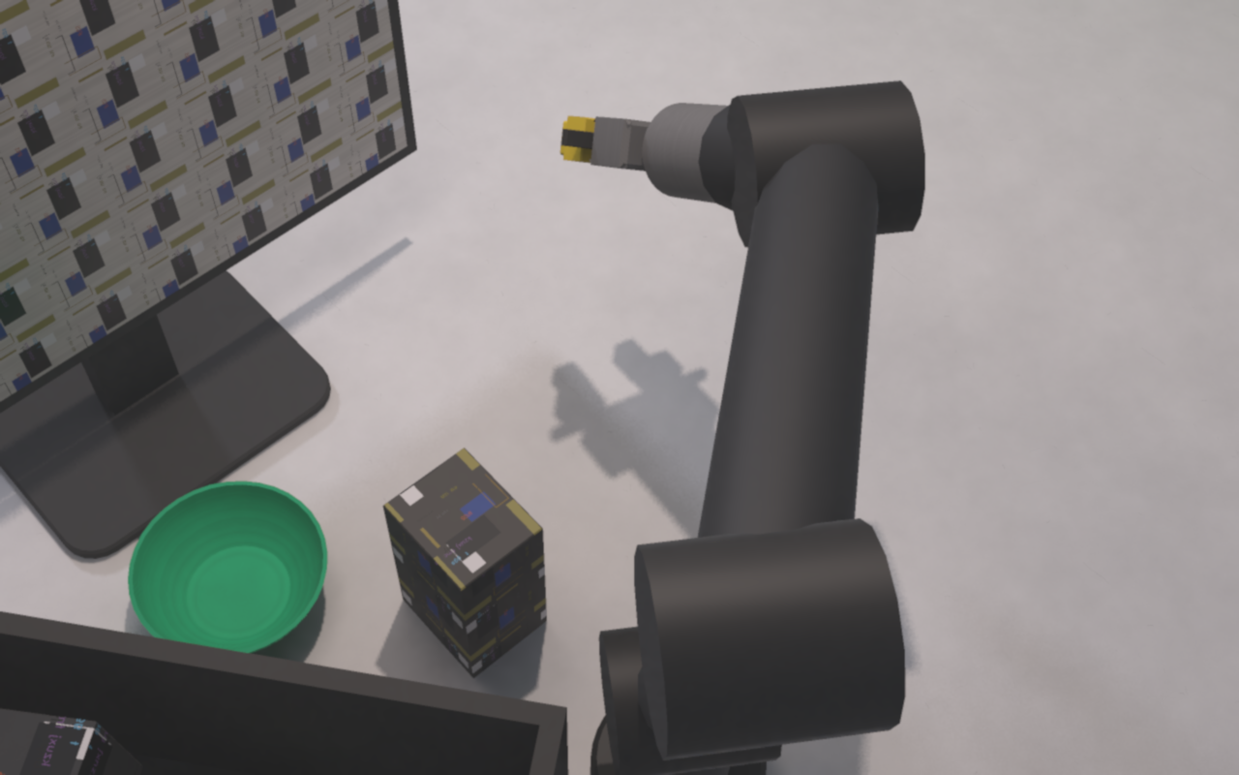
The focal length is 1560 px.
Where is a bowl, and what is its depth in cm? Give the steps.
Location: (228, 567)
Endpoints: (135, 547), (324, 579)
Size in pixels = sqrt((324 - 135)**2 + (579 - 547)**2) = 192 px
Physical size ~ 12.7 cm
Depth = focal length * physical size / size in pixels = 1560 * 12.7 / 192 = 103.2 cm
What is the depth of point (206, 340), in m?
1.170
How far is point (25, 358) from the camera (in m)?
1.013
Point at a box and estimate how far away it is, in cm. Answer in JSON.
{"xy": [468, 561], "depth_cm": 93.7}
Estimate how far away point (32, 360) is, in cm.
101.9
